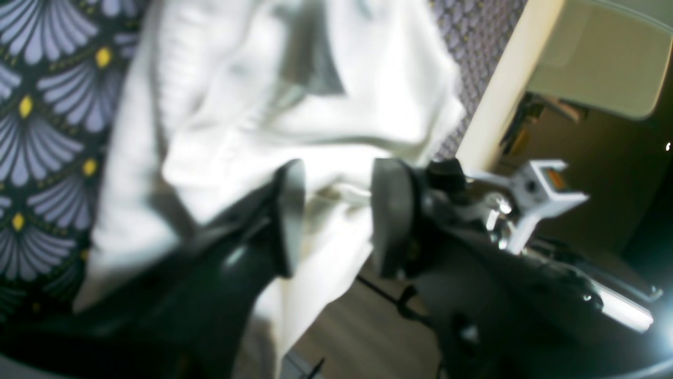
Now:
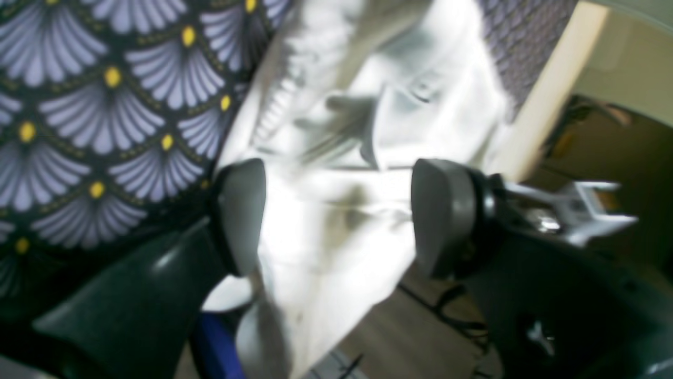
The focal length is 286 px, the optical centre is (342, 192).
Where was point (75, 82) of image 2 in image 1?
out of view
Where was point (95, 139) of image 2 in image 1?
out of view
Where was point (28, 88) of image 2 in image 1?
out of view
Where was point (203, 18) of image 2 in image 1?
out of view
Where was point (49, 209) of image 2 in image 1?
out of view
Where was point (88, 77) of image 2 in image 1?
out of view
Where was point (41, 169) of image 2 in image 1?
out of view
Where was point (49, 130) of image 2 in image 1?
out of view
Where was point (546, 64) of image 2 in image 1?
[501, 57]
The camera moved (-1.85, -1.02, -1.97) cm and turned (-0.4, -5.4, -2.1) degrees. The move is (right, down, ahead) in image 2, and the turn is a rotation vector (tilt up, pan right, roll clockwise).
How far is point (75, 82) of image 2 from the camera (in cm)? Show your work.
Match in image 1: out of view, so can't triangulate
Depth ≈ 8.1 cm
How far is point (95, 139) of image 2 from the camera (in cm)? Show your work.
Match in image 1: out of view, so can't triangulate
Depth ≈ 9.0 cm
